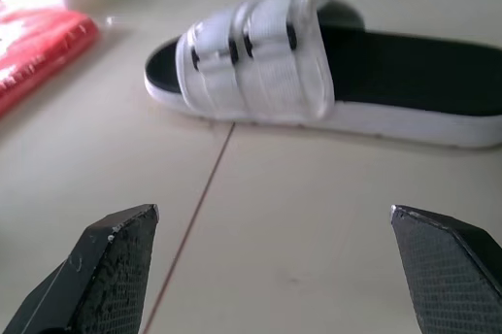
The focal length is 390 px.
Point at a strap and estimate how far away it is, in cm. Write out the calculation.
Pixel: (252, 62)
Opposite edges: (250, 2), (257, 121)
Apparent size = √((257 - 250)² + (121 - 2)²) = 119 px
Physical size ≈ 7.4 cm
Distance = focal length · physical size / apparent size = 390 · 7.4 / 119 = 24.3 cm
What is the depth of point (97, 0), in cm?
45.0
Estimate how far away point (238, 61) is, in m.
0.241
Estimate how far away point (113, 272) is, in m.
0.070
